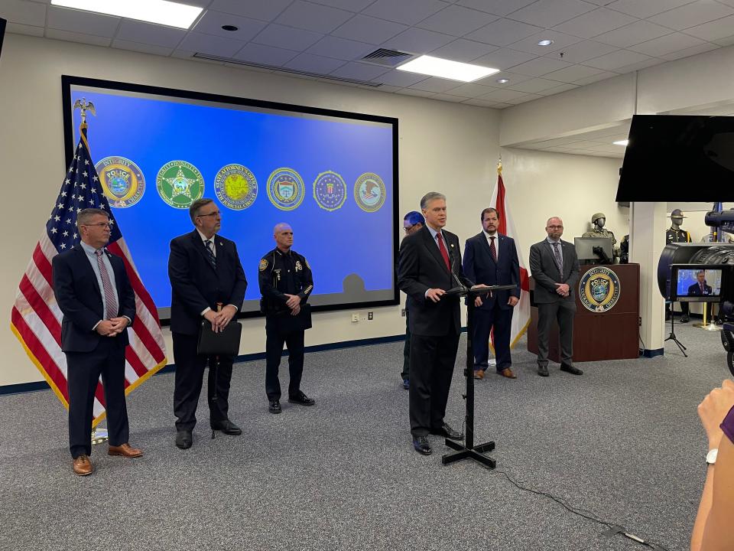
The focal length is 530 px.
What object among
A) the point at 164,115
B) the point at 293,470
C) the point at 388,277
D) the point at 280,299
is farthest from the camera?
the point at 388,277

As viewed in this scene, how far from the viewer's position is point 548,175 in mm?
8750

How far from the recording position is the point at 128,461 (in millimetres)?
3258

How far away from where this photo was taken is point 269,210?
5938 mm

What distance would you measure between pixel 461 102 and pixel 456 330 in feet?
16.1

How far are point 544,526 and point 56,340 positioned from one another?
3064mm

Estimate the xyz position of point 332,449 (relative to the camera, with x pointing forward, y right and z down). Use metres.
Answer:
(3.41, -0.22, 1.11)

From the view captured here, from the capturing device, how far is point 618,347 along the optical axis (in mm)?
5891

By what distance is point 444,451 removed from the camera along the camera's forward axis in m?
3.33

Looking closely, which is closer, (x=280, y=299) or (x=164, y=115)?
(x=280, y=299)

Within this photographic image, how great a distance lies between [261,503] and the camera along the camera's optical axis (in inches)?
107

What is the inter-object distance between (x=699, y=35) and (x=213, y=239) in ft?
15.2

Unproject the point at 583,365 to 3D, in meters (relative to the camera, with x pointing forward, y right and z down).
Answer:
(5.63, 2.28, 0.95)

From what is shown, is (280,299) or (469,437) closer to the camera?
(469,437)

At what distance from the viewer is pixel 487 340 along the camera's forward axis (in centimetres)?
526

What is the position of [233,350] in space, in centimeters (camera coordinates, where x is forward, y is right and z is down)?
(346, -86, 48)

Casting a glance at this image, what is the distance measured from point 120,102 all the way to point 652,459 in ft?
17.3

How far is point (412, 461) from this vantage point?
126 inches

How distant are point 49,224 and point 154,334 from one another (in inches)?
38.9

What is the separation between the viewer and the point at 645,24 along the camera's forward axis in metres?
4.58

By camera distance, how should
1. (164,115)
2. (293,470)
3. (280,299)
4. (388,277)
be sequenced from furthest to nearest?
(388,277) → (164,115) → (280,299) → (293,470)

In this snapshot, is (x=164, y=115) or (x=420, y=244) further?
(x=164, y=115)

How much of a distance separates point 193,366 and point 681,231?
7.97 metres
